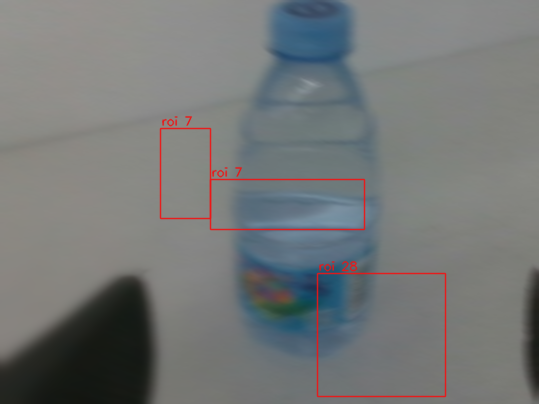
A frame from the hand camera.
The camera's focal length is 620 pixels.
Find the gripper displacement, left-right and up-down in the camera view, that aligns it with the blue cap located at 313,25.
Left by 0.5 centimetres / up by 3.5 centimetres.

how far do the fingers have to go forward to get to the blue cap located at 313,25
11.3 centimetres.

